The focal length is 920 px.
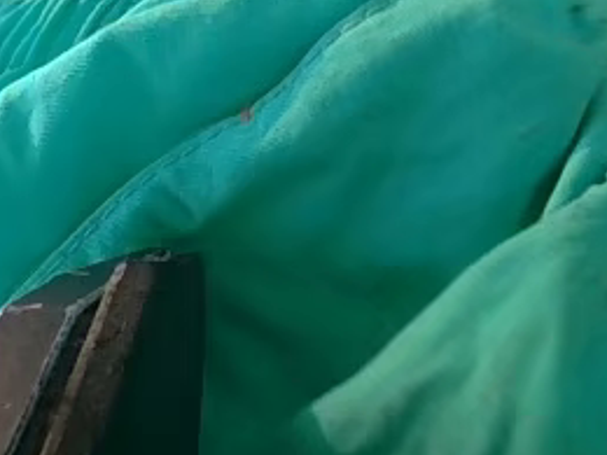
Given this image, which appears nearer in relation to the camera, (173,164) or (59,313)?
(59,313)

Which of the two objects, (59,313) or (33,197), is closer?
(59,313)

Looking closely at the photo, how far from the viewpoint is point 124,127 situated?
10.3cm

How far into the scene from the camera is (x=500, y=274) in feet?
0.27

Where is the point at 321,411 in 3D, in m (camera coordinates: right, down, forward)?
(0.002, 0.017, 0.085)

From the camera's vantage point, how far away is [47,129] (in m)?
0.10

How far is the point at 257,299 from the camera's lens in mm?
101

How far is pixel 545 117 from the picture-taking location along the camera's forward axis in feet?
0.31

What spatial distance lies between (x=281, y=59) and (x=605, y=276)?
4.4 cm

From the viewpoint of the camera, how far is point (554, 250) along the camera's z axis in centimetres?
8.0

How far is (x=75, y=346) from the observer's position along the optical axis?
2.85 inches

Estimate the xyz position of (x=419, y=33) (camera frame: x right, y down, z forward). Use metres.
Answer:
(0.012, -0.020, 0.093)

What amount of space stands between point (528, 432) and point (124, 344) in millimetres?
32

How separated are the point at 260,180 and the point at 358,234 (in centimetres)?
1.2

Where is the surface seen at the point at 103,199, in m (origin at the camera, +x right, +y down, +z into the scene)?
(-0.022, -0.003, 0.103)

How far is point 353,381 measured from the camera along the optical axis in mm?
84

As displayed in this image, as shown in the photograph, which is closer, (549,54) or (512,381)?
(512,381)

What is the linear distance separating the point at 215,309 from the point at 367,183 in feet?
0.07

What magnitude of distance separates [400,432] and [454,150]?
0.03 m

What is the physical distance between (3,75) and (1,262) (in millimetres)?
44

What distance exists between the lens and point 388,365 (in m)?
0.08
